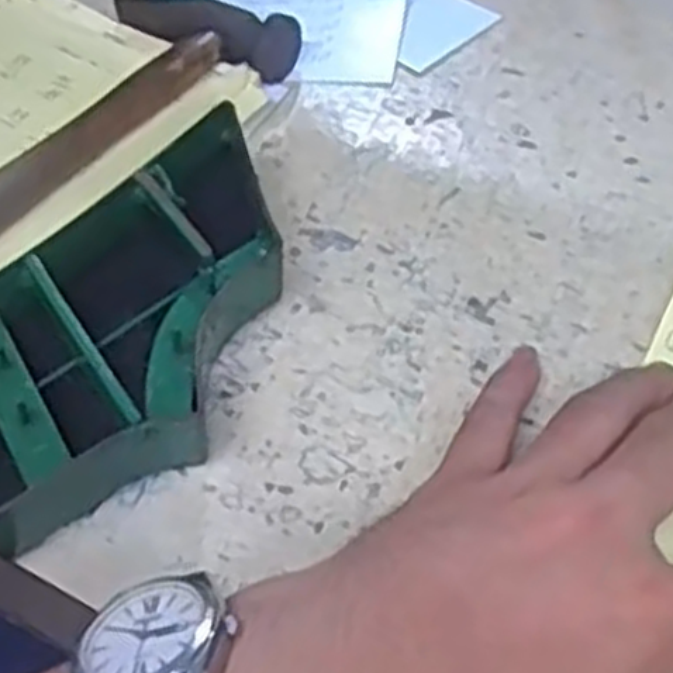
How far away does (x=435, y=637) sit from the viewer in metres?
0.265

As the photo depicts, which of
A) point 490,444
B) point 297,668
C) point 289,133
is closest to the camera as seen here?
point 297,668

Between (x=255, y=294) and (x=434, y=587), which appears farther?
(x=255, y=294)

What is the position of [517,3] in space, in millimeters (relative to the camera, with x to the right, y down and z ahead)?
(89, -164, 527)

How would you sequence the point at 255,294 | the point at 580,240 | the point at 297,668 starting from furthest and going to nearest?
the point at 580,240
the point at 255,294
the point at 297,668

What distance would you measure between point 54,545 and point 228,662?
108 mm

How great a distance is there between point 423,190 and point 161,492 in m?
0.167

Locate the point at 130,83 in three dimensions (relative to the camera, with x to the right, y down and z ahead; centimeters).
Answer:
(-9.0, -11.0, 46.4)

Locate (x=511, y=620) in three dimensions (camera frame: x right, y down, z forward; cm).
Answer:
(4.2, 6.8, 27.0)

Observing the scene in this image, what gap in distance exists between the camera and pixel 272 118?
0.475m

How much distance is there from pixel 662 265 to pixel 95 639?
9.97 inches

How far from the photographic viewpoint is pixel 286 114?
0.479 metres

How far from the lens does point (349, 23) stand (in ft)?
1.700

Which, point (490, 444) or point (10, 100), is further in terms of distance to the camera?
point (10, 100)

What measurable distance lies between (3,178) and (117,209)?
2.50 inches

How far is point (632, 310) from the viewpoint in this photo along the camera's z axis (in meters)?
0.402

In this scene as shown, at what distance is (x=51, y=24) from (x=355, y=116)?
16.1 centimetres

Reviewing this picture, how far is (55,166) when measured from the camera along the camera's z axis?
0.436 metres

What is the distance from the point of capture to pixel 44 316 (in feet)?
1.205

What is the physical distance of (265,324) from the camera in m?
0.400

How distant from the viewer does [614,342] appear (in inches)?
15.44

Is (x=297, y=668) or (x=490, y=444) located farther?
(x=490, y=444)

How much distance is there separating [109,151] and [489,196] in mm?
160
